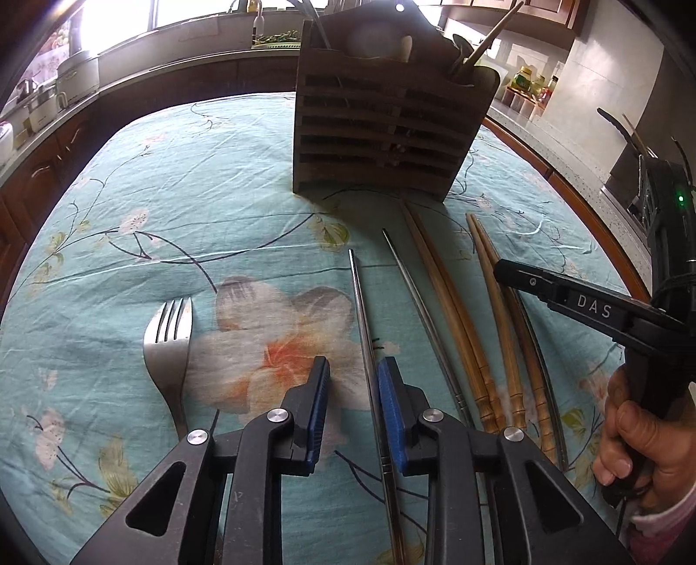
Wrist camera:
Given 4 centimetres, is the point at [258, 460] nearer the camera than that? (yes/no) no
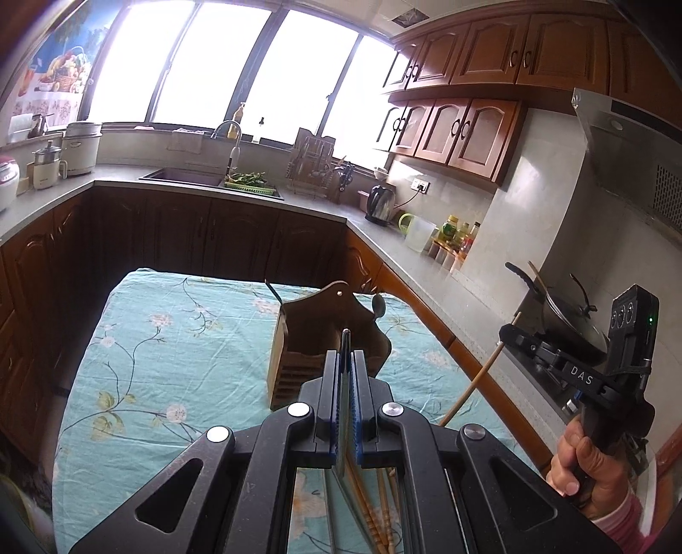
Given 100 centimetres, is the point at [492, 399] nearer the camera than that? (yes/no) yes
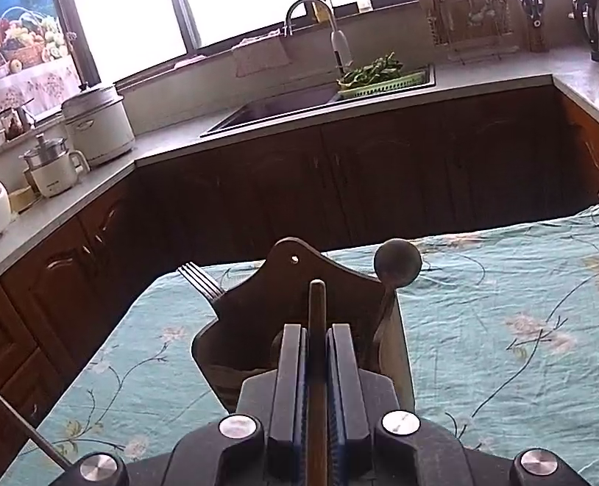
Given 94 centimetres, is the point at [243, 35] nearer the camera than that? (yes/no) no
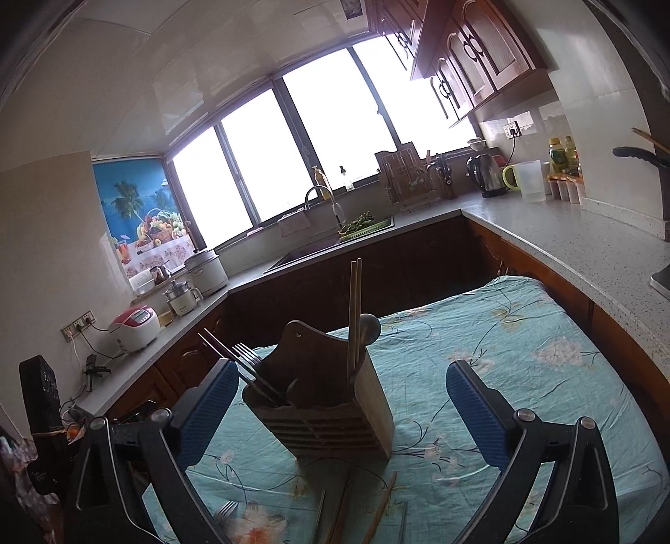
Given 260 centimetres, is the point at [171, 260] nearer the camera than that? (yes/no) yes
